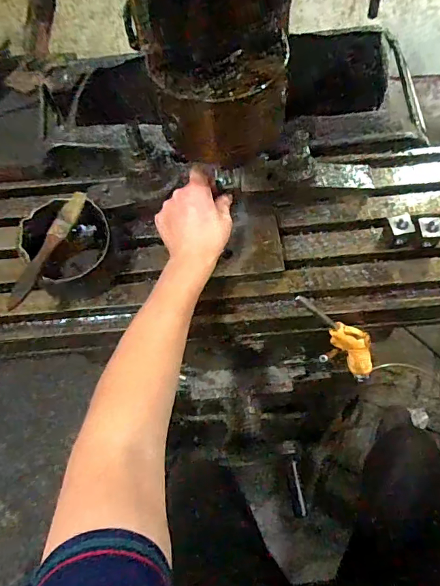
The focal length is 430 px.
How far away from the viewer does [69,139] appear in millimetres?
613

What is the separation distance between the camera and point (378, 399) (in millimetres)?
1089

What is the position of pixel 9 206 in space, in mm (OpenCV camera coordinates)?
(-285, -116, 598)

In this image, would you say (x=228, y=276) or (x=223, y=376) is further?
(x=223, y=376)

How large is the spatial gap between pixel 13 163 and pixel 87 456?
146.0 cm

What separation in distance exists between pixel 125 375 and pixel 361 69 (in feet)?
2.042

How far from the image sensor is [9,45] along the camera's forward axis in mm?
1504

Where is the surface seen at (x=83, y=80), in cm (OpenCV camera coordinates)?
(-21.2, -32.9, 68.7)

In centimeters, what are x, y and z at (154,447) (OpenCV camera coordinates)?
(-4.8, 11.6, 31.4)

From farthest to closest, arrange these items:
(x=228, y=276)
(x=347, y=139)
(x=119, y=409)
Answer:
(x=347, y=139), (x=228, y=276), (x=119, y=409)

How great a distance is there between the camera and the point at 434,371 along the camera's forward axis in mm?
1341

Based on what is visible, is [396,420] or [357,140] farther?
[396,420]

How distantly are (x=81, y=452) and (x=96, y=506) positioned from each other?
0.042 metres

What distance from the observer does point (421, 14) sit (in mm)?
1443

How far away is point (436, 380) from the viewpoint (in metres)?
1.325

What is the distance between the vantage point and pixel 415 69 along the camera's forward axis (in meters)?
1.620

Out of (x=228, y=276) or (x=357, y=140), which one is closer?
(x=228, y=276)

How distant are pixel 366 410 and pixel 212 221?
848 mm

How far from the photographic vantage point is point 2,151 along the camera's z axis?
1.462 m

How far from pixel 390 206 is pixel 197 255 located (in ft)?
0.887

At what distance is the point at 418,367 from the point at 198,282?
1170mm

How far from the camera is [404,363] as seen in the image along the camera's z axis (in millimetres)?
1362

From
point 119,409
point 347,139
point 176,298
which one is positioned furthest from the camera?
point 347,139
